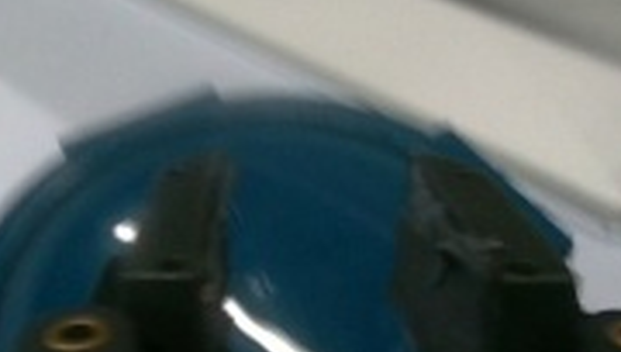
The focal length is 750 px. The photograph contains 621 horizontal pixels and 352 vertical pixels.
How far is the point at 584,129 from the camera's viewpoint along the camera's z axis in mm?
299

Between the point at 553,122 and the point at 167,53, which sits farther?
the point at 167,53

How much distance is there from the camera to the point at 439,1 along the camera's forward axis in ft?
1.180

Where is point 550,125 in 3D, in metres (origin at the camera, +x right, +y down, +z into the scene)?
(0.091, -0.019, 0.300)

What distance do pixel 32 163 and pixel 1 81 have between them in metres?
0.062

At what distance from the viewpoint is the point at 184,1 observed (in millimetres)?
364

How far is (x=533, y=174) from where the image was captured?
285 mm

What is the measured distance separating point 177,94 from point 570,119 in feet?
0.539

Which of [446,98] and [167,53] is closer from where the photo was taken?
[446,98]

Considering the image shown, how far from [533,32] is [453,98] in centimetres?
6.0

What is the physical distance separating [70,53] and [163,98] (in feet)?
0.197

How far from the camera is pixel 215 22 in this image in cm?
35.7

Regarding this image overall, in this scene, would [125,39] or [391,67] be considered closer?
[391,67]

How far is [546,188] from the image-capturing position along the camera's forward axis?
0.285 meters

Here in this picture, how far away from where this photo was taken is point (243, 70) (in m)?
0.346

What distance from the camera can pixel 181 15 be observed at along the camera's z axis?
371mm

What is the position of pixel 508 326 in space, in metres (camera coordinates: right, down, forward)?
(0.019, 0.015, 0.075)
